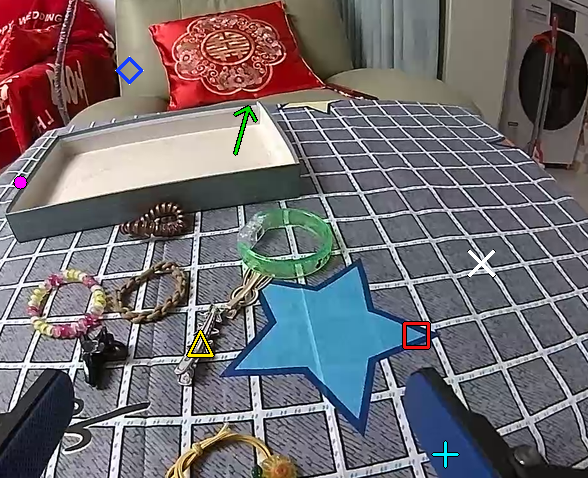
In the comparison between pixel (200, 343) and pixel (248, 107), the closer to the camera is pixel (200, 343).
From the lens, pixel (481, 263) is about 30 cm away.
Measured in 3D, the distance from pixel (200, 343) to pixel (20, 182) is 41 cm.
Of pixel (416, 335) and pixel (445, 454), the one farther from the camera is pixel (416, 335).
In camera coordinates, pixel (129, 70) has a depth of 111 cm.
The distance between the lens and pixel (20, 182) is 44 cm.
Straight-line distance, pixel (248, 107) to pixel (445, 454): 50 cm.
